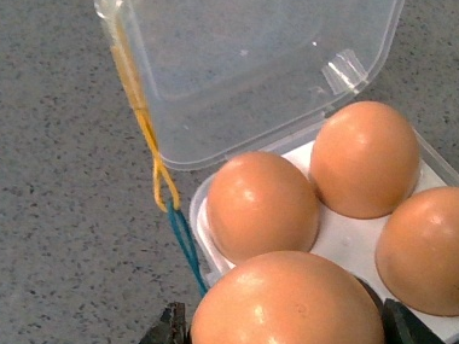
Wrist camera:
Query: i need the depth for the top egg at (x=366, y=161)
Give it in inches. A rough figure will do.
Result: 7 inches
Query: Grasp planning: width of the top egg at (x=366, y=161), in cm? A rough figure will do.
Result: 4 centimetres
